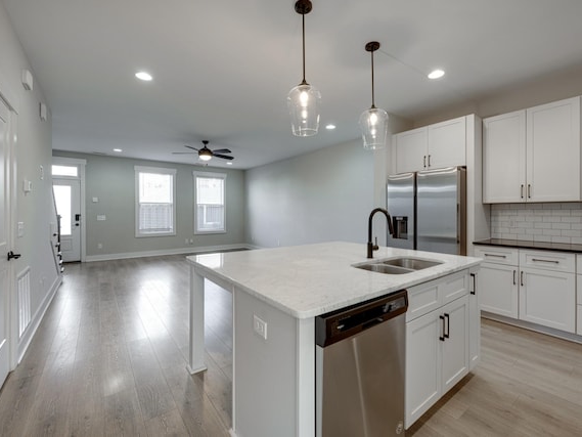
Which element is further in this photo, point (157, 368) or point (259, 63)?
point (259, 63)

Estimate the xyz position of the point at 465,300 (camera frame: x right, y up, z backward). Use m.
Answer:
(1.22, -0.57, -1.96)

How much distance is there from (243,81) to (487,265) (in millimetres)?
3437

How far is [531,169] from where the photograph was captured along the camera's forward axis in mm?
3072

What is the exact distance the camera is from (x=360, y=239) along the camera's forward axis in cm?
550

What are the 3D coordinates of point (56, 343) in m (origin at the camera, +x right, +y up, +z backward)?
(-2.22, -1.18, -2.65)

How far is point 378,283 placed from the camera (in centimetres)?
142

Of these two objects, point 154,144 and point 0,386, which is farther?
point 154,144

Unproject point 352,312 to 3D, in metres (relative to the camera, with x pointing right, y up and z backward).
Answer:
(0.25, -0.39, -1.16)

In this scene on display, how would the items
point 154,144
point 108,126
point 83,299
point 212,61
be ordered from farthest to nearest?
point 154,144
point 108,126
point 83,299
point 212,61

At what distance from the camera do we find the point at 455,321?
186 cm

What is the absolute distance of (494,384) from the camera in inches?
80.2

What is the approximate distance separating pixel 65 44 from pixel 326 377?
325cm

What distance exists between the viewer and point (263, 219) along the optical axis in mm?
8448

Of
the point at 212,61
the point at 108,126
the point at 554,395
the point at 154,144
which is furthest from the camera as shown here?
the point at 154,144

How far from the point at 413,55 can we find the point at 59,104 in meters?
4.40

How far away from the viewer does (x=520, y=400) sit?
1.87m

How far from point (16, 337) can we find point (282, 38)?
3.28 m

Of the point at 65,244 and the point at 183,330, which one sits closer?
the point at 183,330

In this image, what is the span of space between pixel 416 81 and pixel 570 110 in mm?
1483

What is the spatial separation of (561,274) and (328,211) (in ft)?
13.1

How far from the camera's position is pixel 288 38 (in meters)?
2.31

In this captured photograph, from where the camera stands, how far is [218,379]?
213 cm
